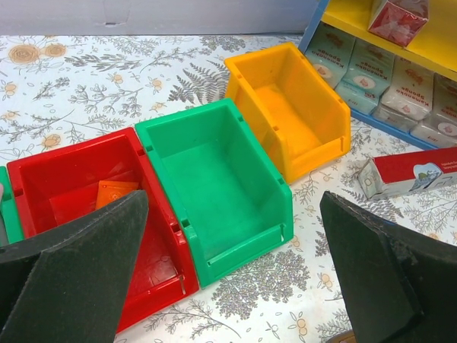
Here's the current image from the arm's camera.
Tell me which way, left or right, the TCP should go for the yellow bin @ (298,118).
Right.
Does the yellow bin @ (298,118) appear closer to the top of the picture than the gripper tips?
Yes.
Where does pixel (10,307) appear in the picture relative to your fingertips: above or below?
Below.
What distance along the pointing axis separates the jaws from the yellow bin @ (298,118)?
About 0.276 m.
